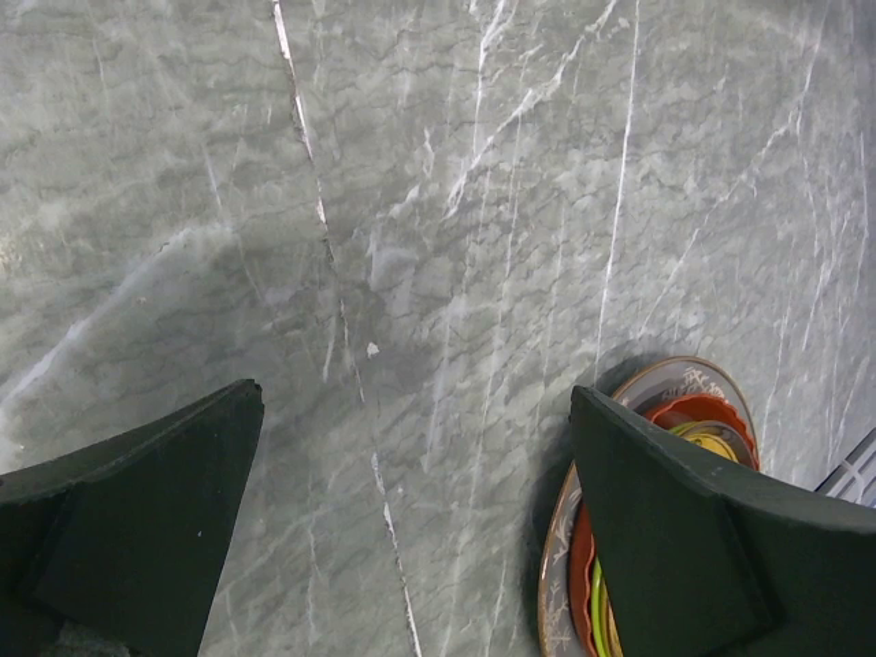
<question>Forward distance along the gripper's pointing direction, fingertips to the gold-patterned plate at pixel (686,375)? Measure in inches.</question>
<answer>3.7in</answer>
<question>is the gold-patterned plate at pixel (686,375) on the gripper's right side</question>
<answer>yes</answer>
